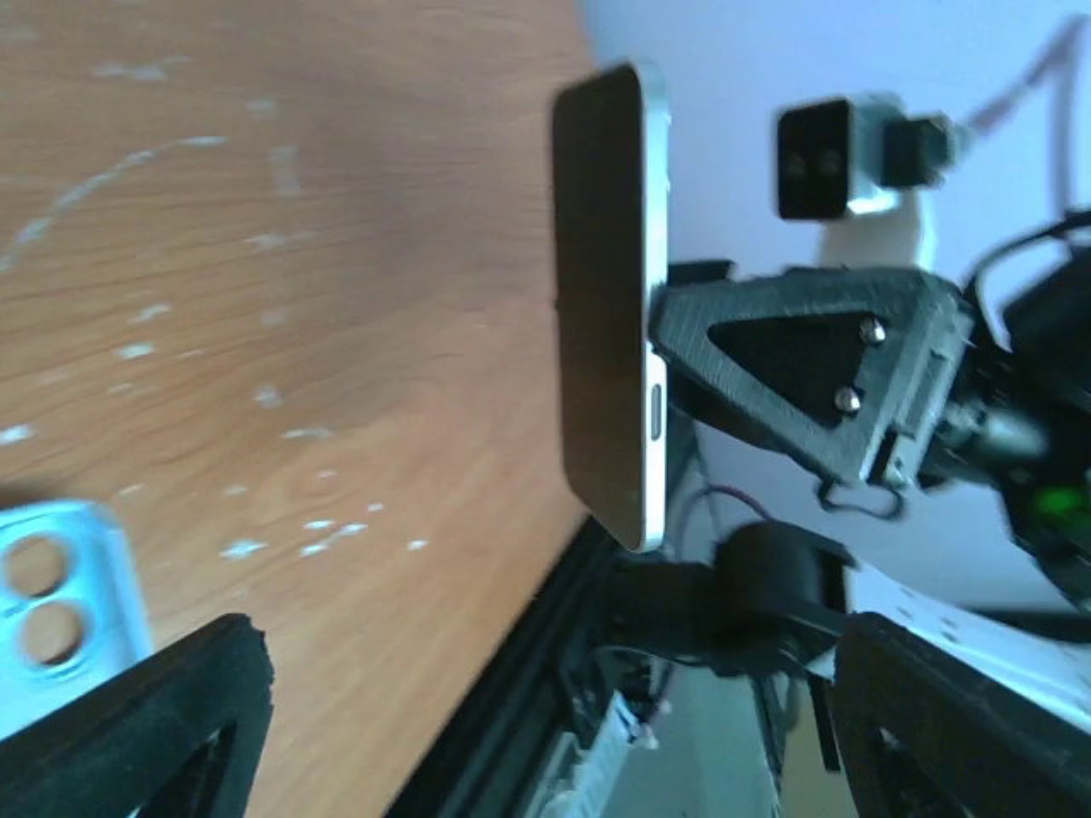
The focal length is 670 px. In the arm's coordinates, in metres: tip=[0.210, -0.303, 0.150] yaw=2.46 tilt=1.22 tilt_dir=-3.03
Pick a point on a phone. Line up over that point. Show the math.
Phone: pixel (611, 120)
Where the gripper would land: (19, 637)
Error right in the image ≈ 0.058 m
Error up in the image ≈ 0.141 m
Image right, in the arm's axes = (cos(yaw), sin(yaw)) = (cos(2.46), sin(2.46)) = (-0.777, 0.630)
Image up, in the arm's axes = (-sin(yaw), cos(yaw)) = (-0.630, -0.777)
Move = error right × image right + error up × image up = 0.058 × (-0.777, 0.630) + 0.141 × (-0.630, -0.777) = (-0.134, -0.073) m
Goal = tip + move = (0.210, -0.303) + (-0.134, -0.073) = (0.076, -0.376) m
Distance to move = √((-0.134)² + (-0.073)²) = 0.153 m
Lined up already (within 0.02 m)? 0.153 ≥ 0.02, so no
